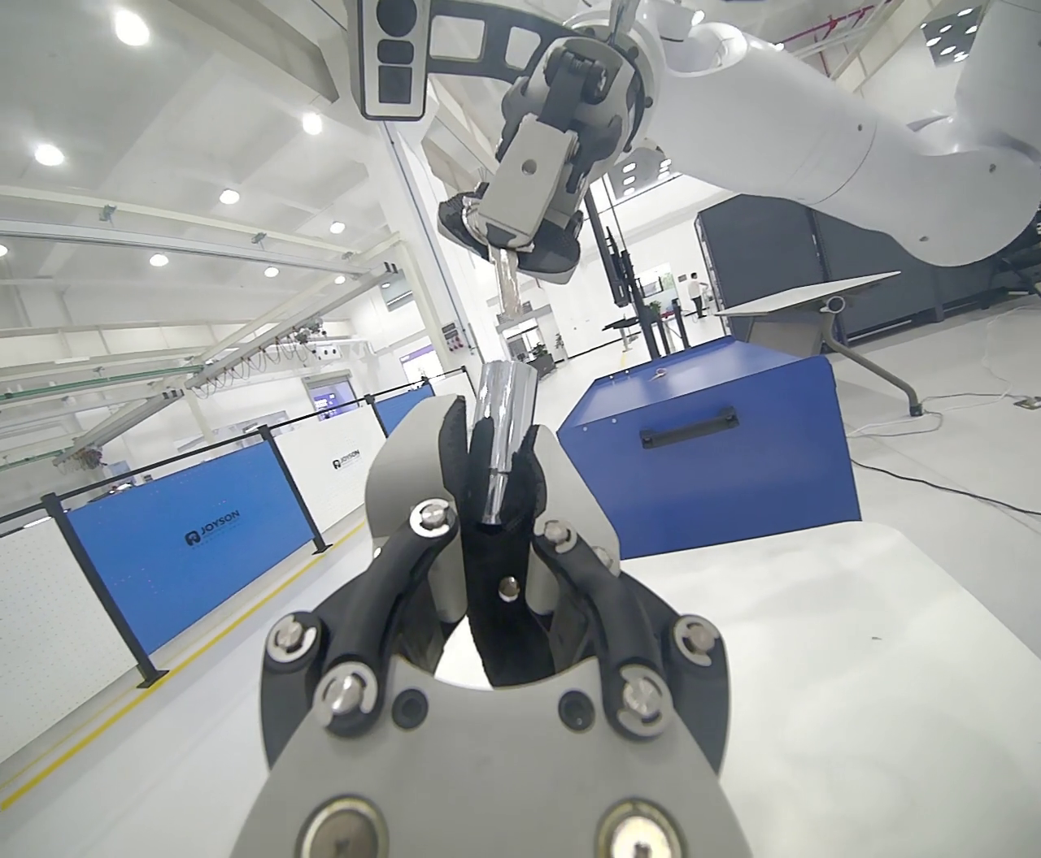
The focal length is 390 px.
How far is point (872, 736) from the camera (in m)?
0.260
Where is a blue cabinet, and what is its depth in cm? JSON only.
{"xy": [716, 457], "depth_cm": 58.0}
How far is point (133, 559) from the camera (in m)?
2.246
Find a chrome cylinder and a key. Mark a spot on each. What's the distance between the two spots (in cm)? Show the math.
Chrome cylinder: at (501, 439), depth ≈ 11.9 cm
Key: at (509, 285), depth ≈ 14.5 cm
Difference across the image ≈ 5.8 cm
Depth difference = 14.5 - 11.9 = 2.6 cm
Distance = sqrt(difference across the image^2 + depth difference^2) = sqrt(5.8^2 + 2.6^2) = 6.4 cm
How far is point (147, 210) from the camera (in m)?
3.569
